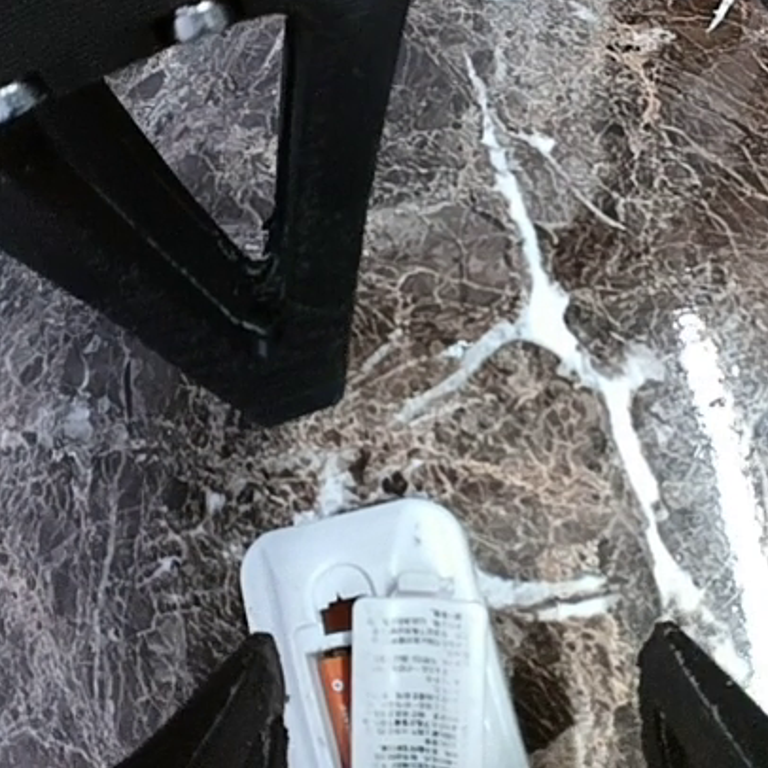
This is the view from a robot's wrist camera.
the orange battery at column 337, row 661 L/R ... left
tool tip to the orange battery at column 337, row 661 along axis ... 1.3 cm
